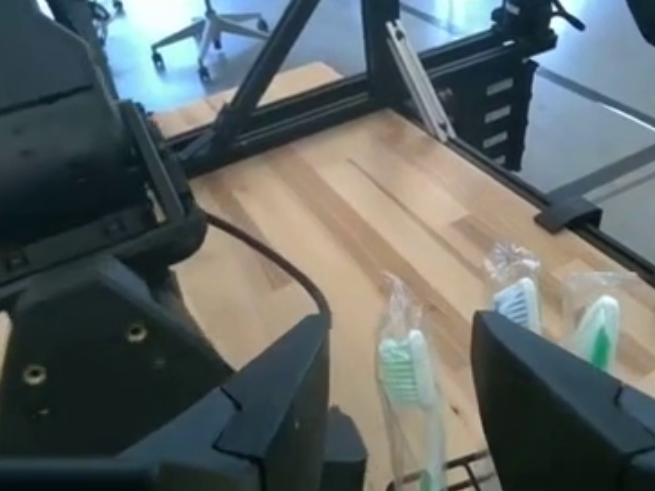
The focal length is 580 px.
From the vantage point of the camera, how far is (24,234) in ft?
0.648

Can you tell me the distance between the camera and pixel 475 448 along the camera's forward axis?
368 millimetres

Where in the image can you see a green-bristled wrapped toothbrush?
(400, 369)

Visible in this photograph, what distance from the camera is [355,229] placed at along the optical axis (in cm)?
55.2

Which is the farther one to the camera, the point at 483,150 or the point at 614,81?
the point at 614,81

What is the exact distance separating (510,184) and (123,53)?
3123 mm

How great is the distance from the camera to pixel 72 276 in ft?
0.471

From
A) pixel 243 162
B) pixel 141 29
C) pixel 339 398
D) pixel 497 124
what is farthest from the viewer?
pixel 141 29

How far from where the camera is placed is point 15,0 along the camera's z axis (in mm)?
212

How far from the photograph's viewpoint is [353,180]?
61.3cm

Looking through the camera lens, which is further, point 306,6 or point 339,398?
point 306,6

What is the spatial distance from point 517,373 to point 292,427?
0.034 m

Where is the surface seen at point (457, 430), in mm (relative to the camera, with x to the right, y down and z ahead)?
(85, 121, 380)

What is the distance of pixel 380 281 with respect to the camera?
0.494 metres

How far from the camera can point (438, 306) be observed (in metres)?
0.464

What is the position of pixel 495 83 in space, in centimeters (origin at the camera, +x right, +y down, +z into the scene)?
(23.0, -22.2, 78.1)

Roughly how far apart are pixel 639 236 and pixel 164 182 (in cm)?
184.5
